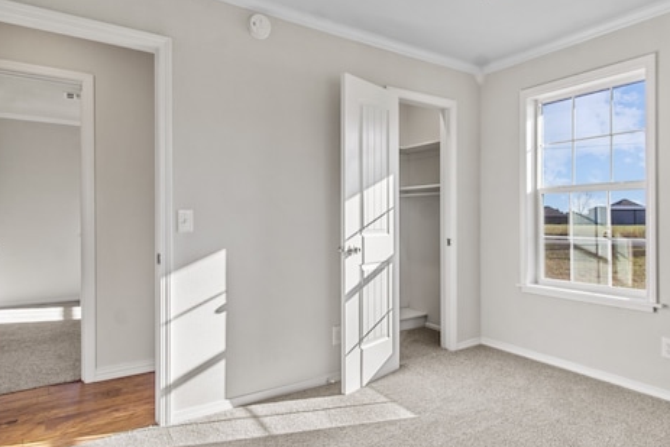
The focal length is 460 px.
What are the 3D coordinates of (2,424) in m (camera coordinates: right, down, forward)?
(-1.86, 1.14, 2.72)

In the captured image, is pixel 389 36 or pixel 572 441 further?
pixel 389 36

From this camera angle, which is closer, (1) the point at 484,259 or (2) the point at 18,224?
(1) the point at 484,259

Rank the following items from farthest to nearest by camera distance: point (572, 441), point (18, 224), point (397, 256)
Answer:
1. point (18, 224)
2. point (397, 256)
3. point (572, 441)

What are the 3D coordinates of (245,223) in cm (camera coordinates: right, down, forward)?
(-54, 0, 290)

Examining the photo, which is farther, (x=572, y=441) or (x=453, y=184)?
(x=453, y=184)

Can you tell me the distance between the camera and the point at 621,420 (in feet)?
8.05

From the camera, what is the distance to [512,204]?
377cm

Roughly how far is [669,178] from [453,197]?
5.17 feet

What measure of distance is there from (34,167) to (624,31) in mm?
6747

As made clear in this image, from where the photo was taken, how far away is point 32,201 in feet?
20.9

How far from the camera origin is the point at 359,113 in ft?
10.3

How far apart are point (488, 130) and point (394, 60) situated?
107 cm

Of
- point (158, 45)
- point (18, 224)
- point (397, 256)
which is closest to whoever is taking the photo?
point (158, 45)

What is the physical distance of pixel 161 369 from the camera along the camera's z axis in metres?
2.64

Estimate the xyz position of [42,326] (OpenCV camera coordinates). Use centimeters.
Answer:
(-303, 108, 506)

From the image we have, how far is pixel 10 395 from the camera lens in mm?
3172

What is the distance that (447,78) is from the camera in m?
3.91

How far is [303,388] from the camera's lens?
308 centimetres

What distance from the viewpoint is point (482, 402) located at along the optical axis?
109 inches

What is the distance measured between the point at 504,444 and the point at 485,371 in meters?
1.14

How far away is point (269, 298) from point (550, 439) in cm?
181

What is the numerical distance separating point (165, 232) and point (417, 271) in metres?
2.95
